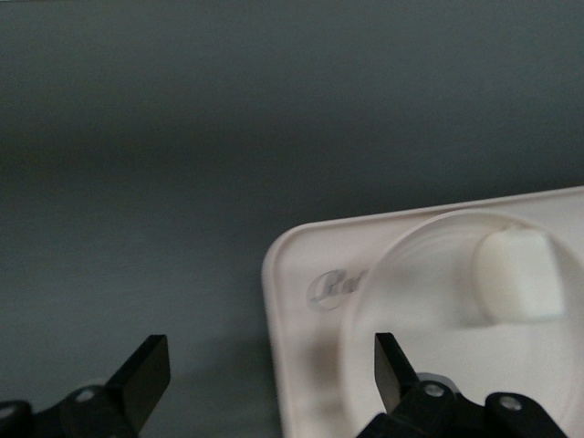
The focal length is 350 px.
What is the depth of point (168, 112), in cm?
25.6
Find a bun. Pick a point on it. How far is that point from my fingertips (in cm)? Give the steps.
Where the fingertips would meet: pixel (272, 356), depth ≈ 16.4 cm
Bun: pixel (518, 274), depth ≈ 23.0 cm
Forward = object depth - fingertip depth = 23.0 - 16.4 = 6.6 cm
Right of the fingertips ≈ 15.7 cm
Down from the fingertips ≈ -2.9 cm
Total distance = √(forward² + right² + down²) = √(6.6² + 15.7² + (-2.9)²) = 17.3 cm
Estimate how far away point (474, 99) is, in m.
0.286
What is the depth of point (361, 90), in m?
0.275
